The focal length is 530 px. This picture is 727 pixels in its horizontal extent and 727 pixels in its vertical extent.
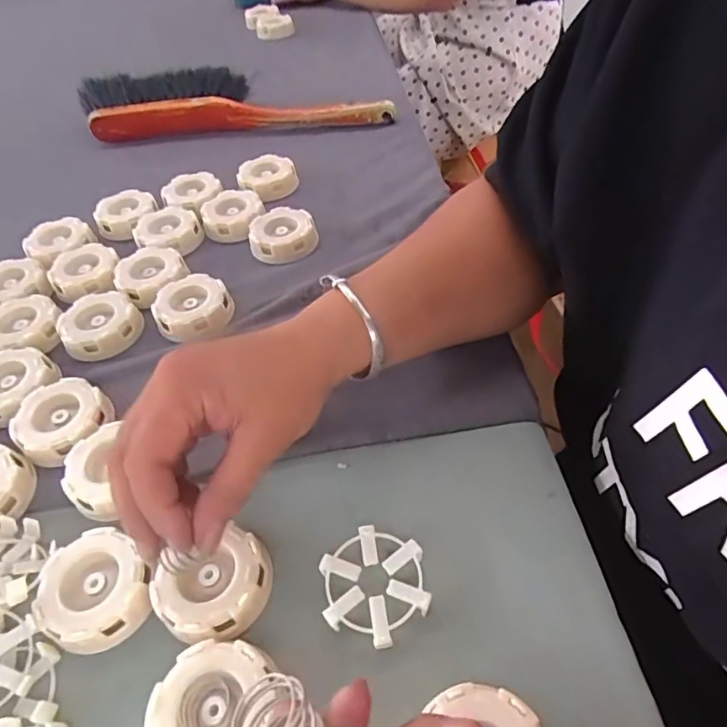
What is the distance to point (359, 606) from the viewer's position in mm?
278

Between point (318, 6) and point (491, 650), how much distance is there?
1000 millimetres

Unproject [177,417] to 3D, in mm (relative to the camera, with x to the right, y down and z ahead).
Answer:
(-87, 25, 249)

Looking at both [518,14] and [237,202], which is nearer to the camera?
[237,202]

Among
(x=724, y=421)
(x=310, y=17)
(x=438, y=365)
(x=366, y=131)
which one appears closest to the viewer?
(x=724, y=421)

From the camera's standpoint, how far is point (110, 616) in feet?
0.917

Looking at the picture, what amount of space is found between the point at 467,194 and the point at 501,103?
0.719 meters

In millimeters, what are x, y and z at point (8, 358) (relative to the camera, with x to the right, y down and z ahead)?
(-264, -4, 396)

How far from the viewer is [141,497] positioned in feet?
0.809

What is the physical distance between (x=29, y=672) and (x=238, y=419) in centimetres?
17.6

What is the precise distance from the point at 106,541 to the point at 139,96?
552 mm

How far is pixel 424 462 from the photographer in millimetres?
345

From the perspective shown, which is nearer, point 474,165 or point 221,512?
point 221,512

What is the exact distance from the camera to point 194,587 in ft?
0.963

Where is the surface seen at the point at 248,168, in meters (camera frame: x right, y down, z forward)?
(-0.121, -0.205, 0.559)

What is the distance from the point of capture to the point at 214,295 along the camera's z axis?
1.411ft

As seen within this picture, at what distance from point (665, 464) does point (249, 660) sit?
0.227 meters

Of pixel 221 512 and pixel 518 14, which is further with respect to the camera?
pixel 518 14

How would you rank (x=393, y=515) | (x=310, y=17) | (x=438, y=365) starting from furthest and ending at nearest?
(x=310, y=17), (x=438, y=365), (x=393, y=515)

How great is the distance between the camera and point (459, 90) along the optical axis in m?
0.972

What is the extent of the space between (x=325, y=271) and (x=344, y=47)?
68.4cm

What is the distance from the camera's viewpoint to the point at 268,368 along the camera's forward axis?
0.269 metres

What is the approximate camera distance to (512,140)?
35.8 cm
